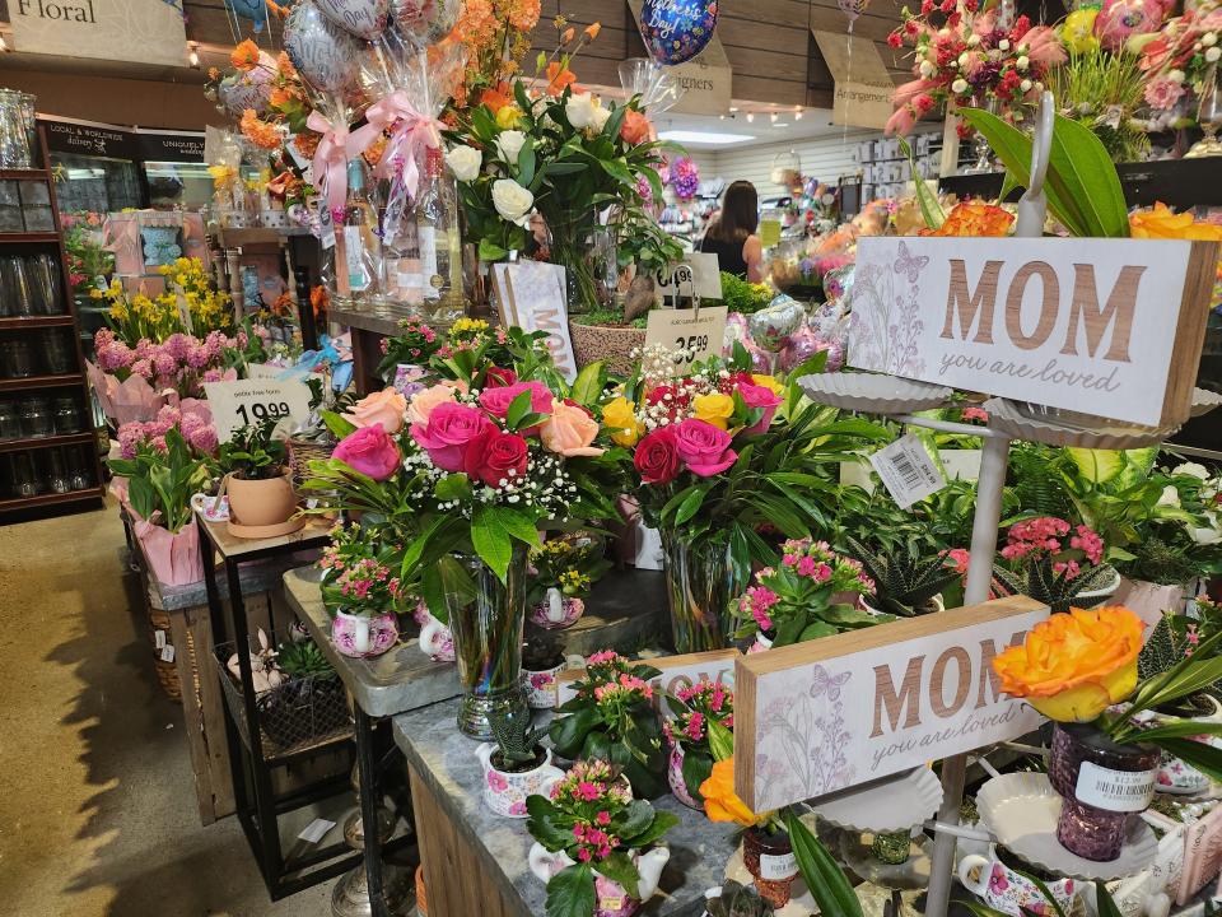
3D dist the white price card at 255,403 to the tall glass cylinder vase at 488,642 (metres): 1.0
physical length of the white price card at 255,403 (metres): 0.2
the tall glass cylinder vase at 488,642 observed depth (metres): 1.4
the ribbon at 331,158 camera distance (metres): 1.8
